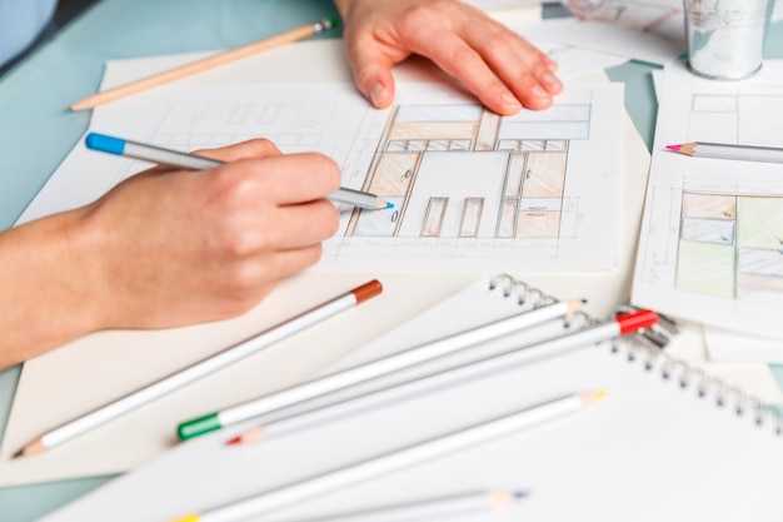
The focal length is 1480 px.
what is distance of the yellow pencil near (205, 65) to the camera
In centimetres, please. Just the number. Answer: 81.8
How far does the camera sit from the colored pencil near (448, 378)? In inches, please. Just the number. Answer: 22.5
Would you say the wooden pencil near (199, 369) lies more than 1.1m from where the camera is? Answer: Nope
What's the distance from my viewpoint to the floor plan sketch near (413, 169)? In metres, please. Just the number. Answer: 0.708
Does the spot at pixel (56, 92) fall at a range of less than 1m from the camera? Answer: Yep
